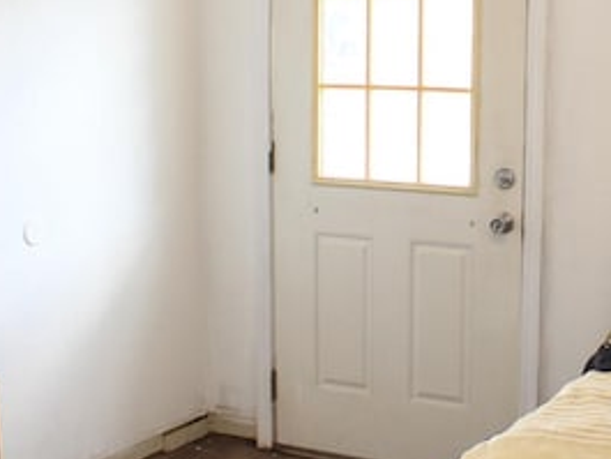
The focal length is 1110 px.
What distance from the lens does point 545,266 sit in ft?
11.5

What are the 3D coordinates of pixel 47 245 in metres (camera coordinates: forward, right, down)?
(3.52, -0.77, 0.05)

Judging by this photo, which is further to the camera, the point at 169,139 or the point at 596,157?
the point at 169,139

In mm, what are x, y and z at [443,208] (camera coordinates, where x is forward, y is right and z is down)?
(3605, 452, -68)

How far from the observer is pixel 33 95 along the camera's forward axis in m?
3.44

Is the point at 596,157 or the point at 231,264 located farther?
the point at 231,264

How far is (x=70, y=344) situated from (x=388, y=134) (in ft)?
3.98

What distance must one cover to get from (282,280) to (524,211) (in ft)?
3.09

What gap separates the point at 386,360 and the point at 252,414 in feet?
2.03

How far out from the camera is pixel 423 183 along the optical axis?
11.9 ft

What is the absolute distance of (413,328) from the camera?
12.2ft

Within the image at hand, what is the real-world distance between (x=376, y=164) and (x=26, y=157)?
109 centimetres

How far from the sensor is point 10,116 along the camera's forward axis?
3.36m

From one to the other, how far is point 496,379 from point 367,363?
469 millimetres

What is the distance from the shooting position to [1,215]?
3.35 metres

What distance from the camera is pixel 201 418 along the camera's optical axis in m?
4.19

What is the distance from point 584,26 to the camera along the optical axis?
3350 mm

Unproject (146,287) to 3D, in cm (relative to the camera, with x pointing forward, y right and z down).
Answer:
(393, -54, 20)

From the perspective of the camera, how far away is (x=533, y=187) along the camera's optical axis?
346cm

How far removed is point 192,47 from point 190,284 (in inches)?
33.6
